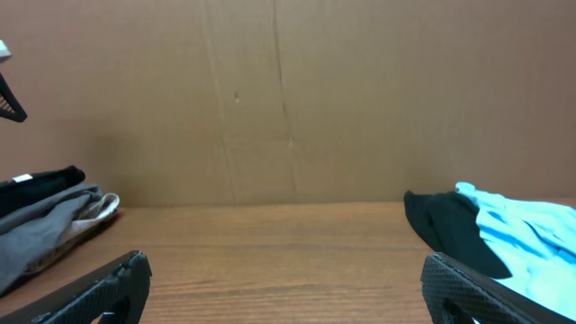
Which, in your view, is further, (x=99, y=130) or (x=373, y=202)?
(x=99, y=130)

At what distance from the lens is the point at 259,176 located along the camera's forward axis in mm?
679

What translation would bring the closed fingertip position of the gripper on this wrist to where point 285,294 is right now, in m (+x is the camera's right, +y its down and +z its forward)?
(0.001, 0.153, 0.314)

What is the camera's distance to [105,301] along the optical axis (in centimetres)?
7.3

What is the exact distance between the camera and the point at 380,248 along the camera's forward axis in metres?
0.482

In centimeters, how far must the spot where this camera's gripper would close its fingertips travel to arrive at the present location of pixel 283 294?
35.0

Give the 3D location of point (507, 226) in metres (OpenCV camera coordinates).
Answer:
(0.328, 0.097, 0.428)

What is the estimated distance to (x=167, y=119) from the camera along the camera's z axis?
662mm

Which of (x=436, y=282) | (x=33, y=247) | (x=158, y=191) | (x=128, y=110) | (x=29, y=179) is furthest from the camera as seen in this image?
(x=158, y=191)

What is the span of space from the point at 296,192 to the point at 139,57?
454 mm

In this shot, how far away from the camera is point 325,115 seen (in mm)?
614

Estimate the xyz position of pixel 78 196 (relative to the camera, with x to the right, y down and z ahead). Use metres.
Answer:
(-0.434, 0.076, 0.609)

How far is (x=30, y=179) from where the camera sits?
0.551 m

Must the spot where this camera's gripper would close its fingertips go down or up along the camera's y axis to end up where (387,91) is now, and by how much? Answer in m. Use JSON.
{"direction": "up", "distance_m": 0.174}

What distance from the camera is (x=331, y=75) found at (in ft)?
1.927

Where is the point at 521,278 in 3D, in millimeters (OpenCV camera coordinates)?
(294, 147, 360)

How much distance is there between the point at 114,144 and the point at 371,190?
2.022ft

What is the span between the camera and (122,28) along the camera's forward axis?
0.608 metres

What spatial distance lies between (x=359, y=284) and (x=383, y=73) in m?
0.394

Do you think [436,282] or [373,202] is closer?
[436,282]

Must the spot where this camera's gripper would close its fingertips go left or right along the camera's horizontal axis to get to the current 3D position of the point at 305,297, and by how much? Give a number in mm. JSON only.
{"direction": "right", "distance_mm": 28}

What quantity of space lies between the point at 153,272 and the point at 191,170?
0.872 ft

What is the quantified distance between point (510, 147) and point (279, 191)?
0.491 metres

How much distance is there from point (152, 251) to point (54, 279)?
0.159 m

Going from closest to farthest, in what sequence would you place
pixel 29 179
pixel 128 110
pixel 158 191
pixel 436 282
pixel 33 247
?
1. pixel 436 282
2. pixel 33 247
3. pixel 29 179
4. pixel 128 110
5. pixel 158 191

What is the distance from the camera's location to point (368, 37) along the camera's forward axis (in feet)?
1.823

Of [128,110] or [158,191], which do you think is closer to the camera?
[128,110]
